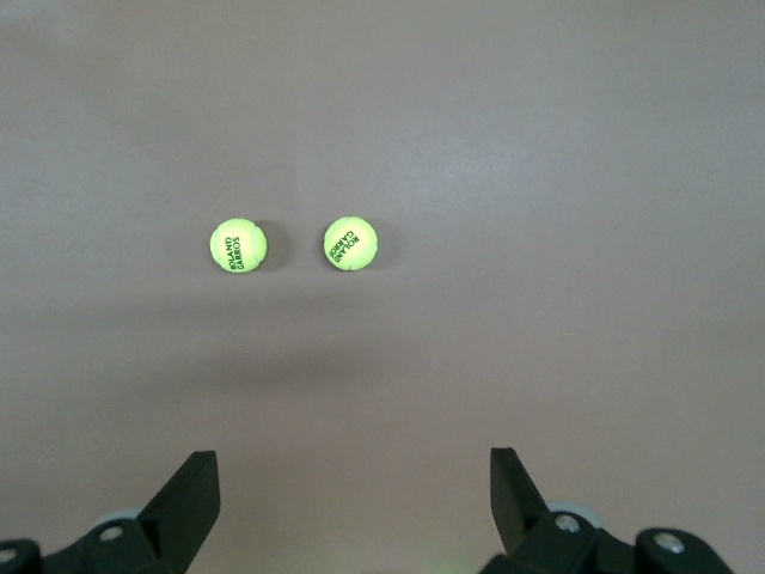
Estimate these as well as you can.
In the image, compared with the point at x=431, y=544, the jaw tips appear higher.
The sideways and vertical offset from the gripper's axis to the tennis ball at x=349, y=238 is 2.9cm left and 7.4cm up.
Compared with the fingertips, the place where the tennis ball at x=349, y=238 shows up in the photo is higher.
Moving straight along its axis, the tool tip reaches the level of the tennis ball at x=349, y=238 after 41.2cm.
